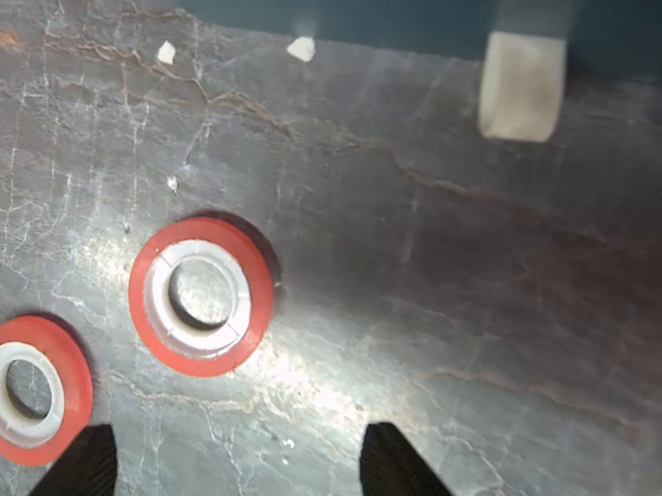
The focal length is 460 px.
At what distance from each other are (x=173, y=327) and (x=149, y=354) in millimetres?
17

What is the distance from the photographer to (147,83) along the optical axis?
0.497 feet

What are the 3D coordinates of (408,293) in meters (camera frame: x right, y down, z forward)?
(0.023, 0.013, 0.161)

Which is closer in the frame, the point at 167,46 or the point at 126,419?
the point at 167,46

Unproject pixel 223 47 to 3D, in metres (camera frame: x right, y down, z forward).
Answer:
(-0.037, -0.065, 0.149)

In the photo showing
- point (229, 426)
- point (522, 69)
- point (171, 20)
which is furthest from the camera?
point (229, 426)

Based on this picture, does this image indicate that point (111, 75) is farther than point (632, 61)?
Yes

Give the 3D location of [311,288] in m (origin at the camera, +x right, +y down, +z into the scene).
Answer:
(-0.008, 0.012, 0.163)

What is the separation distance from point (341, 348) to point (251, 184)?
6.1cm

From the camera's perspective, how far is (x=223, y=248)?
154 millimetres

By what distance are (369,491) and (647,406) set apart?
0.103 metres

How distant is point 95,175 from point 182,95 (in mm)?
45

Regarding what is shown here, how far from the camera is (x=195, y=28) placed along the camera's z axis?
14.8cm

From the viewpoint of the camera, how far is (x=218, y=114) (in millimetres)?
153

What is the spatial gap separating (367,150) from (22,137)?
0.132 meters

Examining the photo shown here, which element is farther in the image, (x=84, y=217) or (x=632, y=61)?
(x=84, y=217)

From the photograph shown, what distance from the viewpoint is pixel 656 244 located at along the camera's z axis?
0.156 metres

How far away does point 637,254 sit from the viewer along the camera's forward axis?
0.157 meters

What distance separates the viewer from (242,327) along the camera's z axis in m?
0.159

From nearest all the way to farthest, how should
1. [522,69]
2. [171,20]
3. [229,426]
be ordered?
[522,69], [171,20], [229,426]

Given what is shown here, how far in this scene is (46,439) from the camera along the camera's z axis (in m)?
0.170

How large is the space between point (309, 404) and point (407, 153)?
8.7 centimetres

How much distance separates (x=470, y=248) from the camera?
6.23 inches
